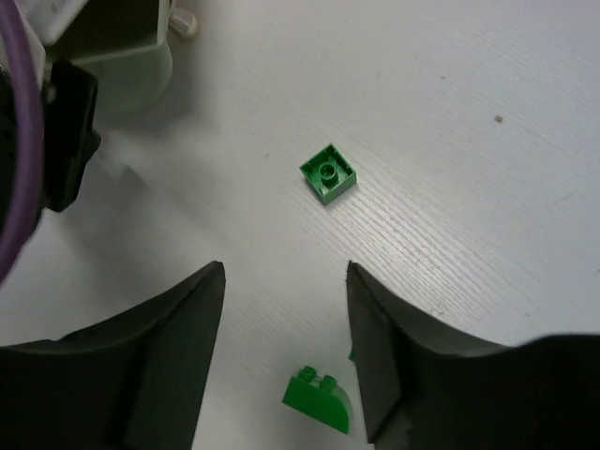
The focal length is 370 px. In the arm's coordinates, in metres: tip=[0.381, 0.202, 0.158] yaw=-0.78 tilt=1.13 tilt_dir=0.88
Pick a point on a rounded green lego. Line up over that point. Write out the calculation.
Rounded green lego: pixel (319, 398)
Spot straight below the gripper: (326, 294)
Error right in the image ≈ -0.002 m
Error up in the image ≈ -0.069 m
Image right, in the arm's axes = (cos(yaw), sin(yaw)) = (cos(-0.78), sin(-0.78)) = (0.711, -0.703)
Image up, in the arm's axes = (-sin(yaw), cos(yaw)) = (0.703, 0.711)
Move = error right × image right + error up × image up = -0.002 × (0.711, -0.703) + (-0.069) × (0.703, 0.711) = (-0.050, -0.048) m
Goal = tip + move = (0.381, 0.202) + (-0.050, -0.048) = (0.331, 0.154) m
Length of the move = √((-0.050)² + (-0.048)²) = 0.069 m
Lined up before moving (within 0.02 m)? 0.069 ≥ 0.02, so no
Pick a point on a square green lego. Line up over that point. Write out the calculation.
Square green lego: pixel (328, 172)
Spot straight below the gripper: (326, 294)
Error right in the image ≈ 0.003 m
Error up in the image ≈ 0.096 m
Image right, in the arm's axes = (cos(yaw), sin(yaw)) = (cos(-0.78), sin(-0.78)) = (0.711, -0.703)
Image up, in the arm's axes = (-sin(yaw), cos(yaw)) = (0.703, 0.711)
Move = error right × image right + error up × image up = 0.003 × (0.711, -0.703) + 0.096 × (0.703, 0.711) = (0.070, 0.066) m
Goal = tip + move = (0.381, 0.202) + (0.070, 0.066) = (0.451, 0.268) m
Length of the move = √(0.070² + 0.066²) = 0.096 m
Lined up before moving (within 0.02 m)? 0.096 ≥ 0.02, so no
